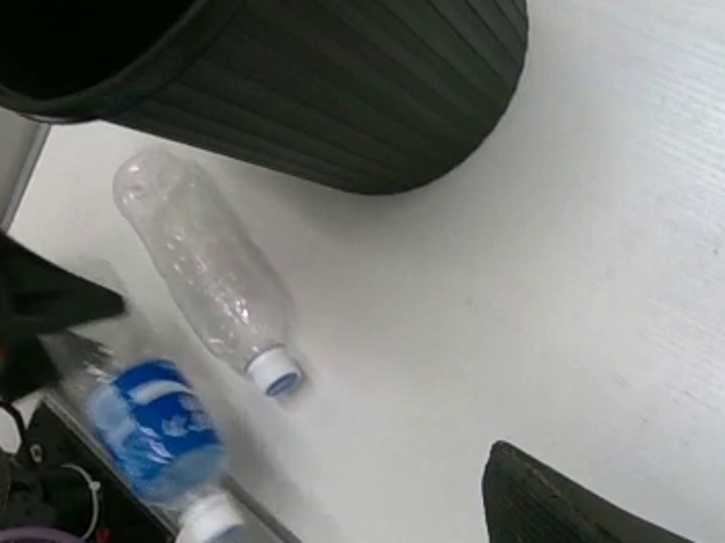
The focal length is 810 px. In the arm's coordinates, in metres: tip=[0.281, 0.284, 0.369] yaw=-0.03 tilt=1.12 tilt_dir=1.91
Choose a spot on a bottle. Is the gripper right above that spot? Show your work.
Bottle: at (228, 294)
Spot straight below the gripper: (653, 452)
Gap right in the image: about -0.259 m
Gap up in the image: about 0.107 m
Image right, in the arm's axes = (cos(yaw), sin(yaw)) = (cos(-0.03), sin(-0.03)) = (1.000, -0.030)
Image up, in the arm's axes = (-sin(yaw), cos(yaw)) = (0.030, 1.000)
Move = gap right * image right + gap up * image up = -0.259 * (1.000, -0.030) + 0.107 * (0.030, 1.000) = (-0.256, 0.115) m
New position = tip + move = (0.281, 0.284) + (-0.256, 0.115) = (0.025, 0.399) m
Length of the move = sqrt((-0.256)^2 + 0.115^2) = 0.281 m
Lined up (within 0.02 m)? 0.281 >= 0.02, so no
